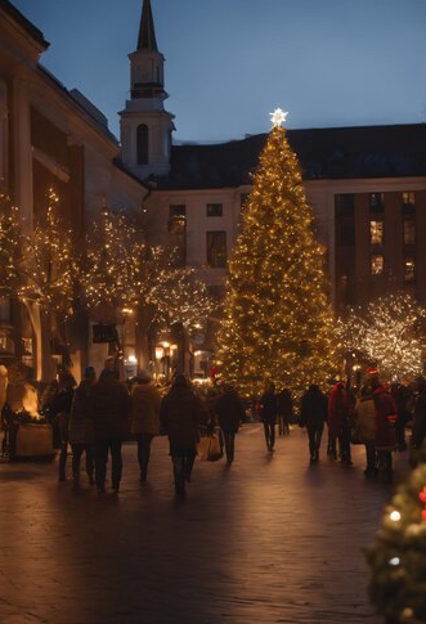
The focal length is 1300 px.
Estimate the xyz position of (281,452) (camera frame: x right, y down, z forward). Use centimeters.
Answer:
(157, 322, 2986)

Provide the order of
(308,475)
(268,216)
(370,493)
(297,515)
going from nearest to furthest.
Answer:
(297,515) → (370,493) → (308,475) → (268,216)

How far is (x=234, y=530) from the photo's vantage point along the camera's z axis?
14017 mm

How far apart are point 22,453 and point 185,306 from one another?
3501 centimetres

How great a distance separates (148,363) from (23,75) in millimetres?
25922

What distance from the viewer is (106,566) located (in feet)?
37.3

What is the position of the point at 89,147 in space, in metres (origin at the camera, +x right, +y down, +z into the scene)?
(-5.36, -7.15, 56.77)

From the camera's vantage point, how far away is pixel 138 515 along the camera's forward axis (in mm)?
15637

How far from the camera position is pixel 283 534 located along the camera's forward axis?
44.7 feet

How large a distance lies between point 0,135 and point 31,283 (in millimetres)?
5140

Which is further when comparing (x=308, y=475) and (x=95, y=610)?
(x=308, y=475)

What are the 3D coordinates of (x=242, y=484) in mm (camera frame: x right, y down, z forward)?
(463, 2698, 20339)

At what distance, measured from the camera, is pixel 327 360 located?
47022 millimetres

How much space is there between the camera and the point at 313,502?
1721cm

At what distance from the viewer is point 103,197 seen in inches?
2315

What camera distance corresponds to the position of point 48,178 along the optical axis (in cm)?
4832

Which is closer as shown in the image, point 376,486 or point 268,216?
point 376,486

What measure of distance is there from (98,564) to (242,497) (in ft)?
21.9

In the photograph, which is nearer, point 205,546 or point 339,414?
point 205,546

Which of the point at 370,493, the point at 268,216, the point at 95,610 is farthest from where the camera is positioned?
the point at 268,216

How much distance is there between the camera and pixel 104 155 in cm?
6087

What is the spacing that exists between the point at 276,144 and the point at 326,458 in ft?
77.4

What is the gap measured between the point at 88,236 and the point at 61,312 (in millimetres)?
11731
